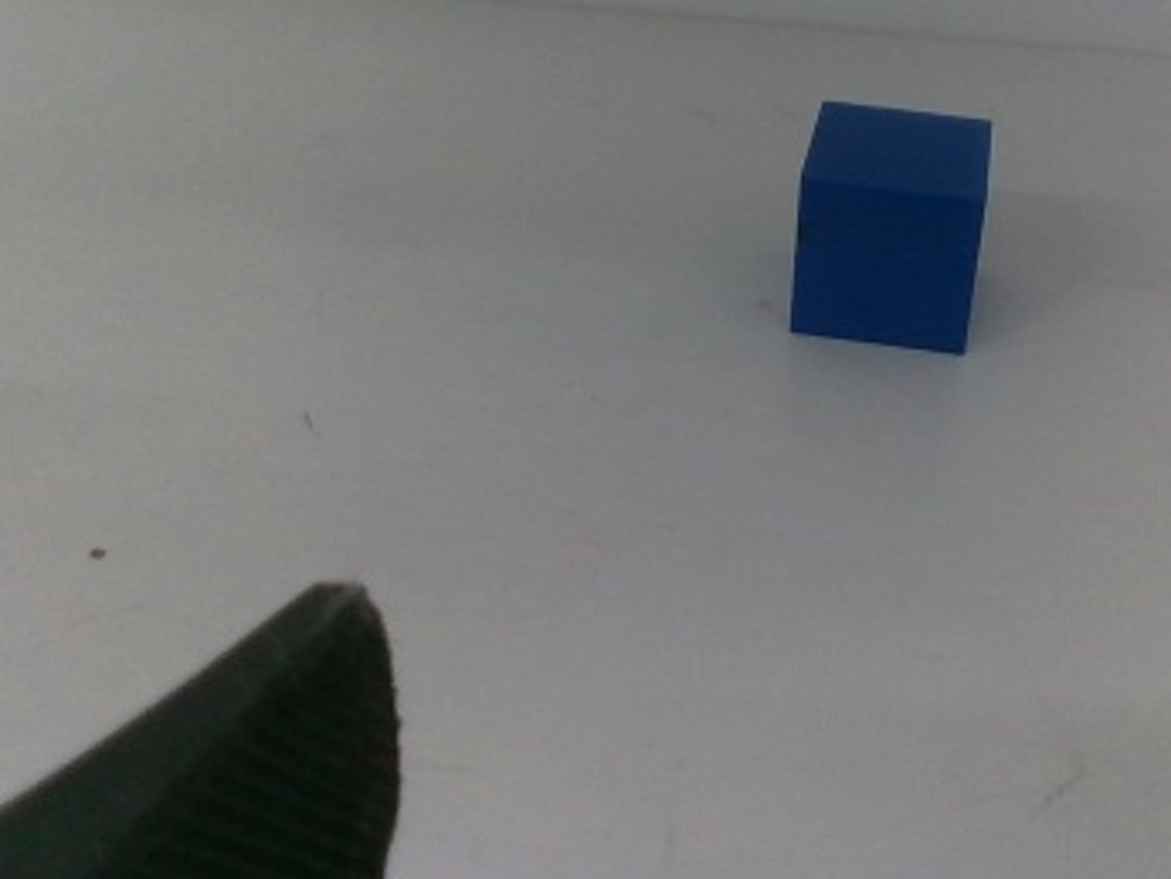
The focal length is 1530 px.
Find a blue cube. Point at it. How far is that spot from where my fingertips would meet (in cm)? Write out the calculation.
Where the fingertips would meet: at (873, 684), depth ~ 11.9 cm
Blue cube: at (897, 164), depth ~ 42.9 cm
Ahead = object depth - fingertip depth = 42.9 - 11.9 = 31.0 cm
Right of the fingertips ~ 2.4 cm
Down from the fingertips ~ -6.2 cm
Distance = sqrt(ahead**2 + right**2 + down**2) = sqrt(31.0**2 + 2.4**2 + (-6.2)**2) = 31.7 cm
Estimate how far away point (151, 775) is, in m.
0.084
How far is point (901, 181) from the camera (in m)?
0.421
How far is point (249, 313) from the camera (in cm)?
43.1
